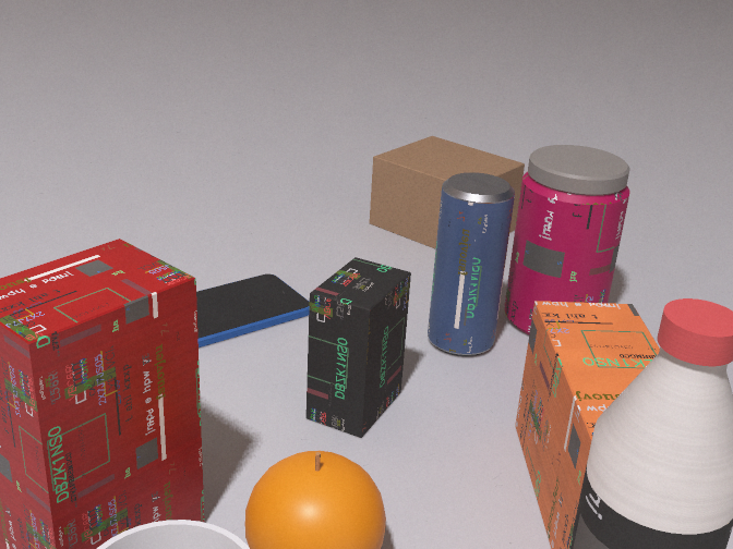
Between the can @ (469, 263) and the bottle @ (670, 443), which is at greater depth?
the can
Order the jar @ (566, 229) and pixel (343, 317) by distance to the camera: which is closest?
pixel (343, 317)
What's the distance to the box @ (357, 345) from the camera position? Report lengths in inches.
22 in
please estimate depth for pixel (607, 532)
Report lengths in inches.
15 in
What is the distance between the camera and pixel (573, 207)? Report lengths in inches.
26 in
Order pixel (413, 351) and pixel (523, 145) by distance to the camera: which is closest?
pixel (413, 351)
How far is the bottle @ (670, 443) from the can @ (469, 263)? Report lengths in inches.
13 in
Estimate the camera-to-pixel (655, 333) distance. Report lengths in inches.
29 in
